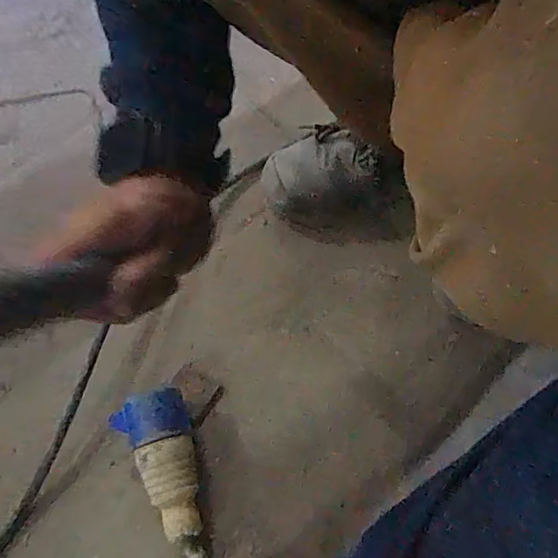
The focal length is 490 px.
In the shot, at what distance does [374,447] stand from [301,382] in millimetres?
94

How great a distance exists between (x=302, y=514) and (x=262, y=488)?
0.141 feet

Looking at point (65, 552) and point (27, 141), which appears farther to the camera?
point (27, 141)

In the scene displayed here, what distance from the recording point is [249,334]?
503 mm

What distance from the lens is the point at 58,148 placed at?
0.643 m

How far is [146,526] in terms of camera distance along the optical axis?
431 millimetres

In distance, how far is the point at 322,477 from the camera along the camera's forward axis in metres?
0.443

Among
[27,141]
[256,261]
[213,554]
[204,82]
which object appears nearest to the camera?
[204,82]

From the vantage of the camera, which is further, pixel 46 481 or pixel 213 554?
pixel 46 481

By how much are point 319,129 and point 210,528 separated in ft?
1.298

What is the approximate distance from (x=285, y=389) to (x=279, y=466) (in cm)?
7.3

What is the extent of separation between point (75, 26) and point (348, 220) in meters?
0.489

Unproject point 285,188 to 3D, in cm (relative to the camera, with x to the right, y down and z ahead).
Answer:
(0.9, -9.4, 52.0)

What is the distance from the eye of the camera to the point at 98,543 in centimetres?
43.2

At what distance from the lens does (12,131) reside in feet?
2.134

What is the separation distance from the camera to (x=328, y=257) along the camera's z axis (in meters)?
0.514

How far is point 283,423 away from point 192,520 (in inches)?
4.55

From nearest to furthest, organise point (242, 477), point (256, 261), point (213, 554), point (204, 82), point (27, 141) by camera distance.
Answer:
1. point (204, 82)
2. point (213, 554)
3. point (242, 477)
4. point (256, 261)
5. point (27, 141)

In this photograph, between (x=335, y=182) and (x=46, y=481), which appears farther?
(x=335, y=182)

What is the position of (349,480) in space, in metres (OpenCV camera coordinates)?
(0.065, 0.184, 0.436)

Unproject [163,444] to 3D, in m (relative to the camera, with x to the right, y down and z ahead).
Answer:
(-0.094, 0.138, 0.414)

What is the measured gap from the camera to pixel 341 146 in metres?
0.514

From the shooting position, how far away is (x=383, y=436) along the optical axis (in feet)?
1.469
